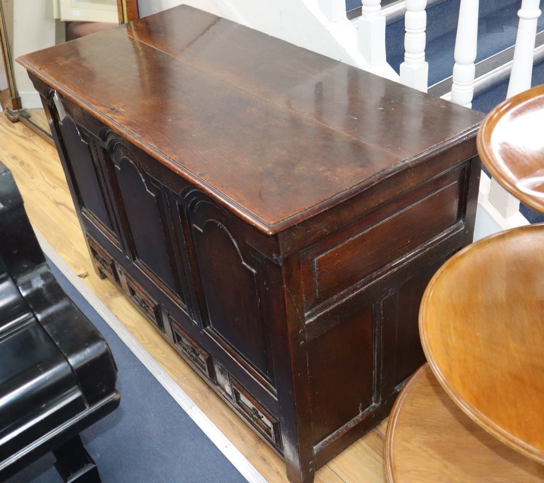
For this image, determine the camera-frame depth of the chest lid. 2.39 m.
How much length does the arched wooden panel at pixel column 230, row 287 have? 0.46 m.
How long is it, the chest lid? 1.13 m.
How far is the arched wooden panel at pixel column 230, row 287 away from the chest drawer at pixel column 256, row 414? 0.43 m.
